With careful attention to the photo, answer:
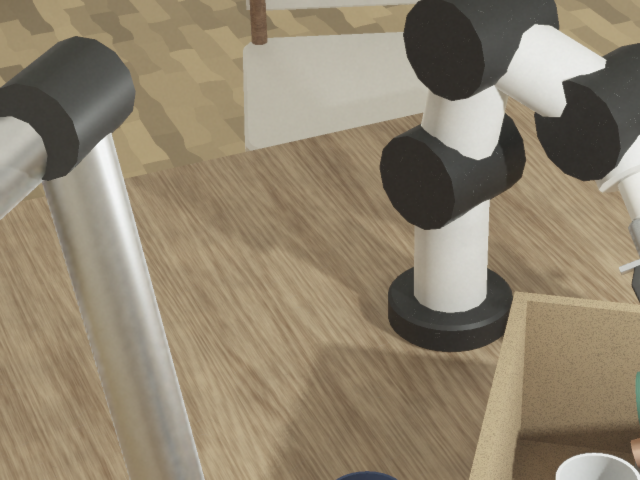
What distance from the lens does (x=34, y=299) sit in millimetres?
1865

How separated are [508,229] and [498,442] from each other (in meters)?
0.604

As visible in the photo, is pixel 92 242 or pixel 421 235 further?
pixel 421 235

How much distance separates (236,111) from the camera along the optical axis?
11.938 feet

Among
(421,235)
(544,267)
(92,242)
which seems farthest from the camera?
(544,267)

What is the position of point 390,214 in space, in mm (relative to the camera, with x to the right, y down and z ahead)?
(87, -31, 2004)

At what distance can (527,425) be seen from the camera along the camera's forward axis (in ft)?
5.295

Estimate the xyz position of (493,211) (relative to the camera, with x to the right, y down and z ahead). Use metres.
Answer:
(0.213, -0.035, 2.004)

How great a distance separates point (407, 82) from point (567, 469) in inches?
53.15

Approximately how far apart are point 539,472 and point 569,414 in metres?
0.064

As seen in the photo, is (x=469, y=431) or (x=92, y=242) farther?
(x=469, y=431)

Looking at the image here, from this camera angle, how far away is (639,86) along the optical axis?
1.572 m

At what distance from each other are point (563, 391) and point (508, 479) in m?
0.107

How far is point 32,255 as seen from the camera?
1945mm

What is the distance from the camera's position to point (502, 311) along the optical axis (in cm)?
176.2

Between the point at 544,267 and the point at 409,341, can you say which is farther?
the point at 544,267

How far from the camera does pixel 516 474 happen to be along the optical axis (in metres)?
1.580

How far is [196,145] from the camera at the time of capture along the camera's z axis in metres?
3.509

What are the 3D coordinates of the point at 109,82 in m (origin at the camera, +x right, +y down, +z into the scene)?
(-0.131, -0.098, 1.015)

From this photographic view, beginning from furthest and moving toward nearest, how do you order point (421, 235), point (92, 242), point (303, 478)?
1. point (421, 235)
2. point (303, 478)
3. point (92, 242)

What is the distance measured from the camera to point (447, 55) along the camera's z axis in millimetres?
1568

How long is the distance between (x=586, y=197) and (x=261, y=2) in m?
0.965

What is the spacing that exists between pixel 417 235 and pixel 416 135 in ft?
0.433
